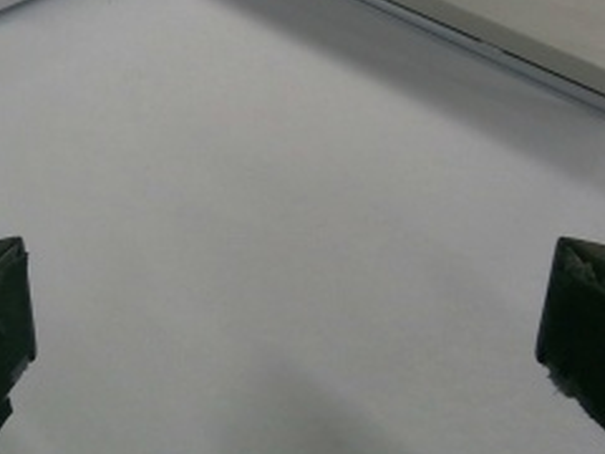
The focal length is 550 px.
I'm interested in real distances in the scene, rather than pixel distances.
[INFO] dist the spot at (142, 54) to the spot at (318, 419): 16.5 cm.
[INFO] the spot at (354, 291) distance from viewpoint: 16.7 cm.
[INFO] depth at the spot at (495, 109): 22.1 cm.
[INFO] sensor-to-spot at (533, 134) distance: 21.3 cm.
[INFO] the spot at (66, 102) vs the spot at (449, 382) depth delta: 5.2 cm.
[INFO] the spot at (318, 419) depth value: 14.3 cm.
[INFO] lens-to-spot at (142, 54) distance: 22.6 cm.
